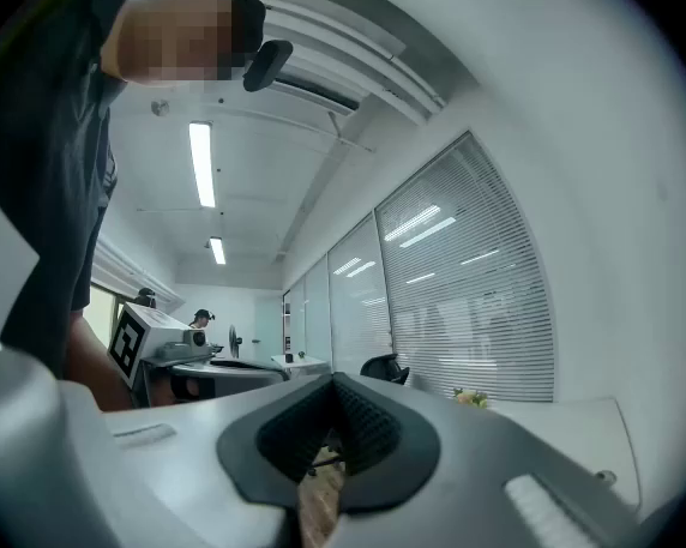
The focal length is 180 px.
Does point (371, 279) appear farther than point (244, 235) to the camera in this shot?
No

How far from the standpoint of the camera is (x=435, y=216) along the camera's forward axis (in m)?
1.257

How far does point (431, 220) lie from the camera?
129.5 cm

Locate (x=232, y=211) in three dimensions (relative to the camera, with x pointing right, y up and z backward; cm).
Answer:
(-218.6, 126.7, -316.0)

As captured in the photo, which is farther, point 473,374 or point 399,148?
point 399,148

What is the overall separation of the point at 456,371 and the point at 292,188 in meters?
3.260

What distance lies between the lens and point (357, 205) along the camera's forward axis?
7.085ft

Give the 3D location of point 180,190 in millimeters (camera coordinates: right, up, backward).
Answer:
(-2726, 1473, -2276)

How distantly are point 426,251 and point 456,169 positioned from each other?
647 millimetres

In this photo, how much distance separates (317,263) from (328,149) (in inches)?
72.01

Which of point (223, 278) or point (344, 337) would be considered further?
point (223, 278)

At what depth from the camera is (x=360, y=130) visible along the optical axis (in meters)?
2.144

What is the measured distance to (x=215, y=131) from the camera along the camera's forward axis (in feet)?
5.409

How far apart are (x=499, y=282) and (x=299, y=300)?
3664mm

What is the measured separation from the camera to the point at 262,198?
9.826 feet

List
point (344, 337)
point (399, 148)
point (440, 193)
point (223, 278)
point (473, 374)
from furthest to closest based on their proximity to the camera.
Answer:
point (223, 278) → point (344, 337) → point (399, 148) → point (440, 193) → point (473, 374)

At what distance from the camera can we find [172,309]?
143.87 inches

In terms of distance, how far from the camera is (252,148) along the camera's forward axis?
2.039m

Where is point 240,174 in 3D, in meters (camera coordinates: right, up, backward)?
(-1.580, 1.581, -2.409)

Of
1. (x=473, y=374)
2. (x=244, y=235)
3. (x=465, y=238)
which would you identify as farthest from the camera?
(x=244, y=235)

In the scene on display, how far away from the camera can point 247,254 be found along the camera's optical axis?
4.898m

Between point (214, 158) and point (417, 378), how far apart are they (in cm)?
354.8

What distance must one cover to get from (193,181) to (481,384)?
162.02 inches
